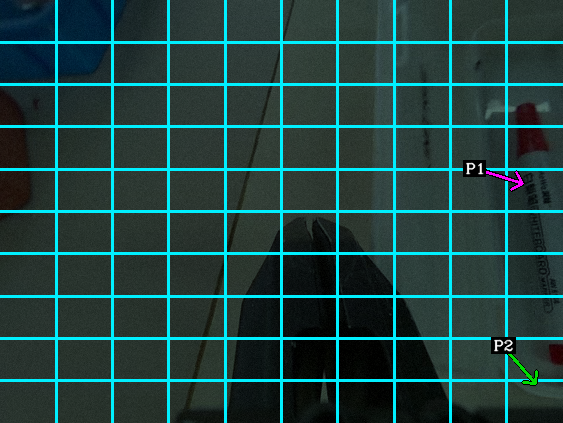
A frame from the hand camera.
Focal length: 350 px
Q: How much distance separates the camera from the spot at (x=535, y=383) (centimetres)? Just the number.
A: 13.6
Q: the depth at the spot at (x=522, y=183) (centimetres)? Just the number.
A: 16.5
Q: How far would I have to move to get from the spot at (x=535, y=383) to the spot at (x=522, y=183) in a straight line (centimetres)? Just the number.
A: 8.9
